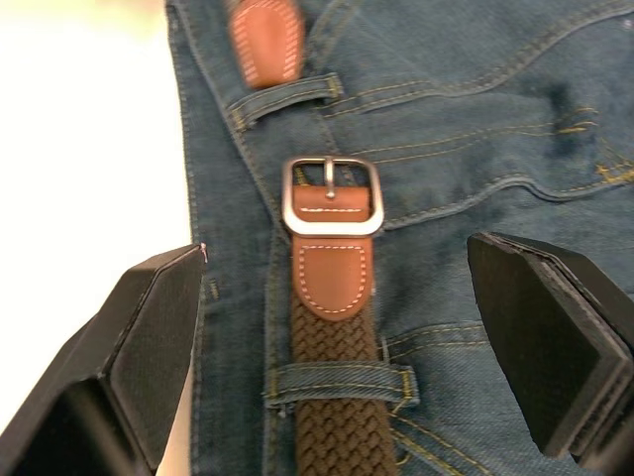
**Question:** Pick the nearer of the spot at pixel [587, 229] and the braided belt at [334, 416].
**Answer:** The braided belt at [334, 416].

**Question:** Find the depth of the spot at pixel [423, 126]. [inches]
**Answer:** 7.5 in.

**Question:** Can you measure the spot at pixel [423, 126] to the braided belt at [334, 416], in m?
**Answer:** 0.139 m.

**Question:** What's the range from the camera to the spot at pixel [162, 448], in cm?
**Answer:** 7.2 cm.

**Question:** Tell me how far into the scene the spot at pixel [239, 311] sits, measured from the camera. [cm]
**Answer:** 15.1 cm.

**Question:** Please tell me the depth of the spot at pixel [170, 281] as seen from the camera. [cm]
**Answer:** 7.9 cm.

